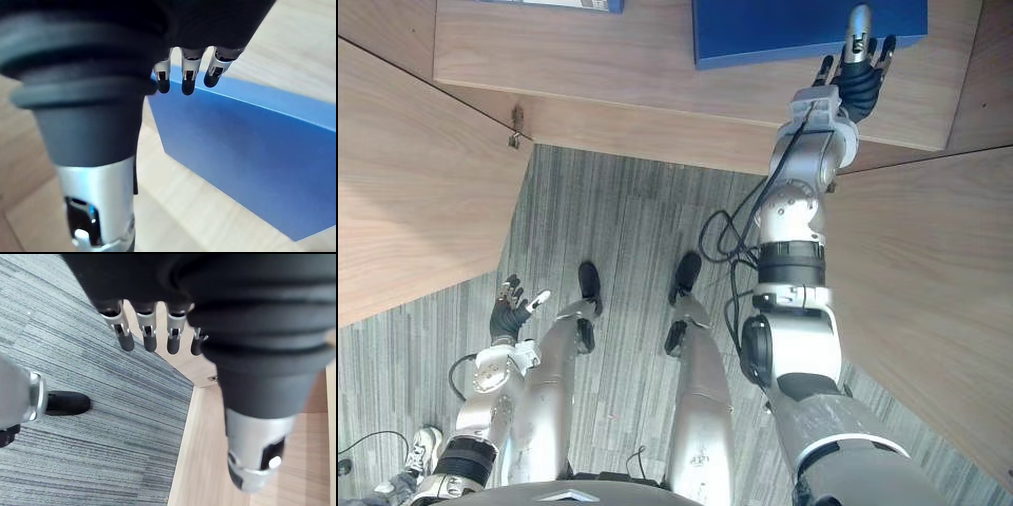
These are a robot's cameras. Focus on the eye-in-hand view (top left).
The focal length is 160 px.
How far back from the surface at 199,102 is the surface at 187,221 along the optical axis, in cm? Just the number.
15.5

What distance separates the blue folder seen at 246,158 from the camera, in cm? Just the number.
20.9

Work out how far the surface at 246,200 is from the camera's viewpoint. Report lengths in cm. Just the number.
30.2

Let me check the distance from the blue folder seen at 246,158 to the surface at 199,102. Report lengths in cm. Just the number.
9.6

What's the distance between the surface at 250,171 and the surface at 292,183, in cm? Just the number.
4.9

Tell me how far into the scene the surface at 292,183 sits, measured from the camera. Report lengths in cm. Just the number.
18.8

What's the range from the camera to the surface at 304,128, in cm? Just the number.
13.2

